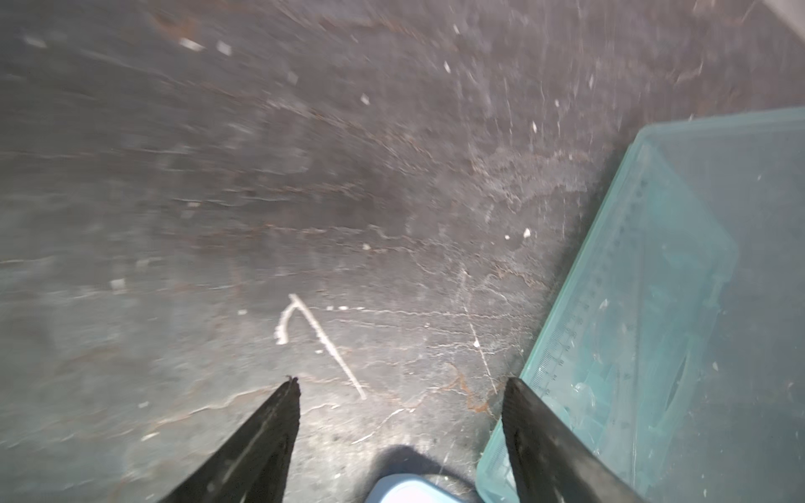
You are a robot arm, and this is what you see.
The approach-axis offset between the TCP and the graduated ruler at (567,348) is 8.8 cm.
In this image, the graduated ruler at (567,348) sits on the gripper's right.
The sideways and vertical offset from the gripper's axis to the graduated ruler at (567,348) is 12.0 cm right and 6.9 cm down.
